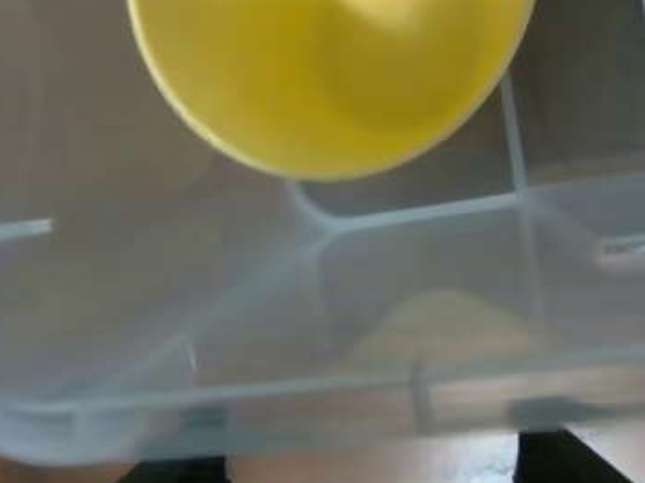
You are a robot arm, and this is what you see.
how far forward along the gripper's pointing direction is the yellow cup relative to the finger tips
Roughly 10.4 cm.
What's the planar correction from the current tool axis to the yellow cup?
0.0 cm right and 4.0 cm up.
